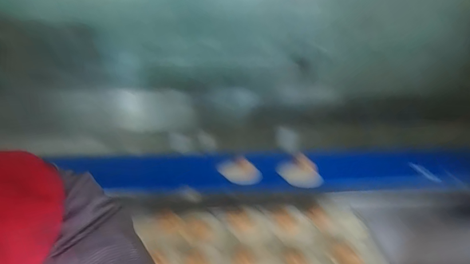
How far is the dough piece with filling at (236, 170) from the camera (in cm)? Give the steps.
Edge pixels: (217, 170), (260, 171)
Real size ≈ 13.1 cm
Size in the image = √((260 − 217)² + (171 − 170)²) = 43 px
Focal length ≈ 320 px
Distance = focal length × real size ÷ size in the image = 320 × 13.1 ÷ 43 = 97.5 cm
